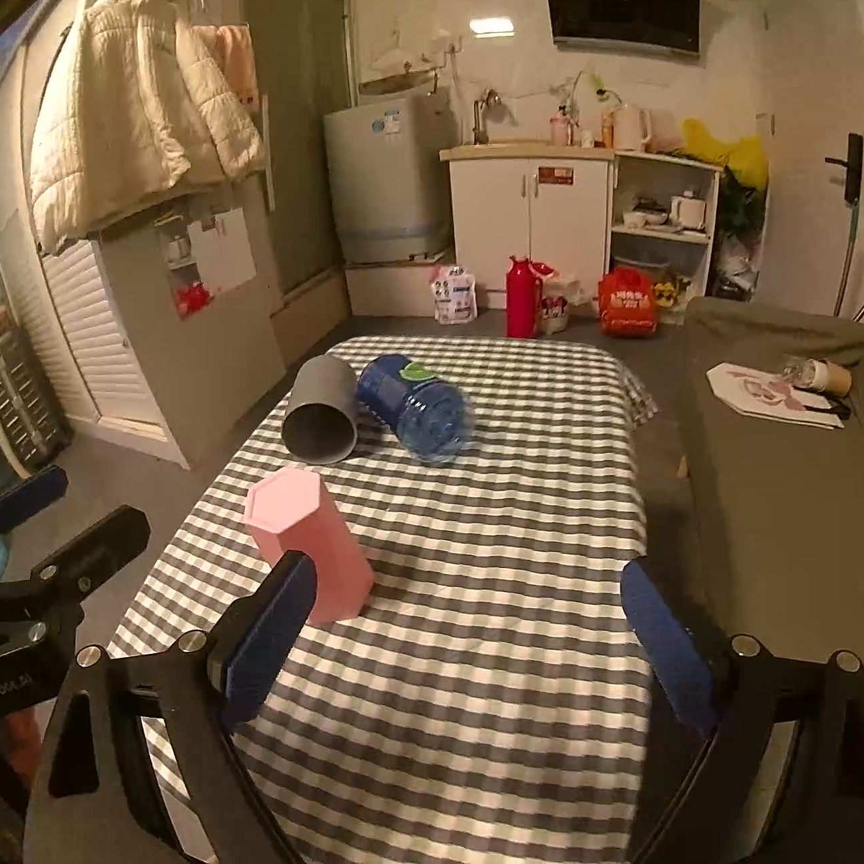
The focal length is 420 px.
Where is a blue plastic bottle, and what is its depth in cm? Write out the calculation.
Location: (423, 407)
Edges: (392, 428), (443, 381)
Size in the image = √((443 − 392)² + (428 − 381)²) = 69 px
True size ≈ 5.9 cm
Depth = focal length × true size / size in the image = 420 × 5.9 / 69 = 35.9 cm
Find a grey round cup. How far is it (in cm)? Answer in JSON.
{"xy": [319, 432], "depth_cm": 40.4}
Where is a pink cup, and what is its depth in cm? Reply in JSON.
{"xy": [289, 513], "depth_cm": 20.8}
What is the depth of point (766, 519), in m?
0.520
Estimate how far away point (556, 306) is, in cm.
160.5
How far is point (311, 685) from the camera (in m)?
0.217
